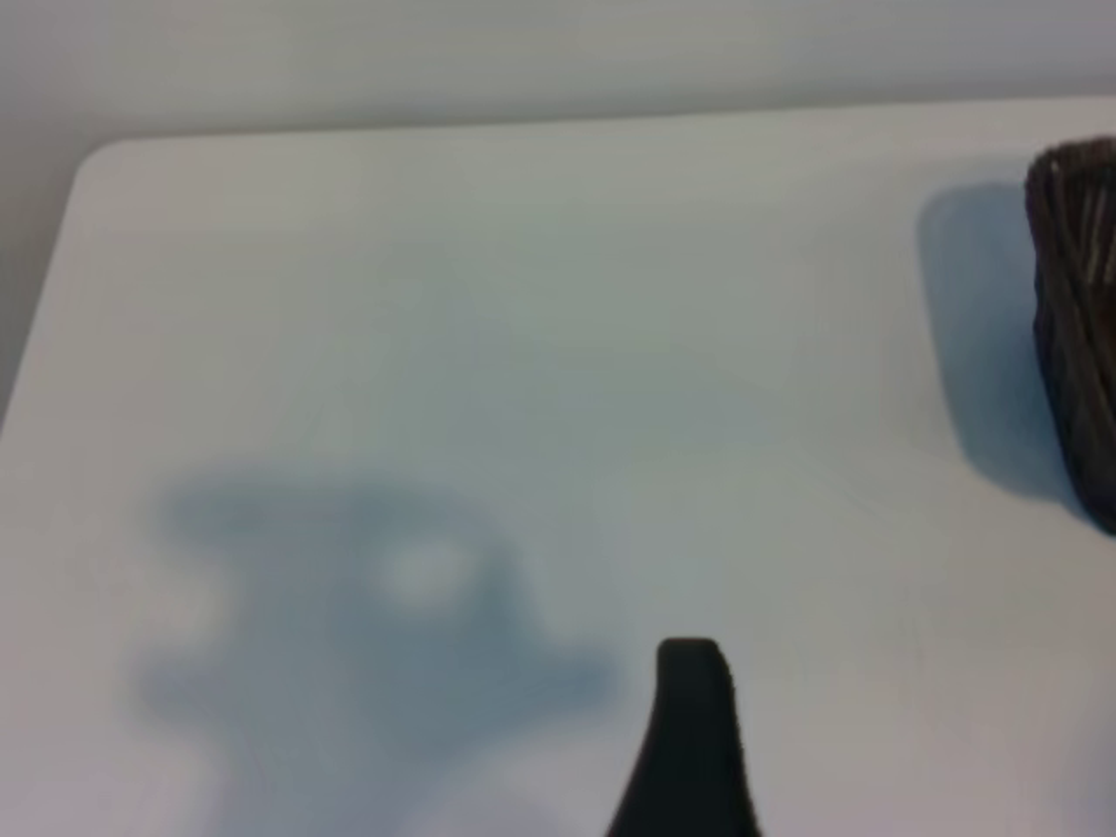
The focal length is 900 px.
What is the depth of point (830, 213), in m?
0.567
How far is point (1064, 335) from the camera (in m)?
0.453
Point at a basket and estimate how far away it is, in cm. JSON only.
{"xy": [1081, 333], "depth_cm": 44.6}
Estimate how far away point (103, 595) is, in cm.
44.4
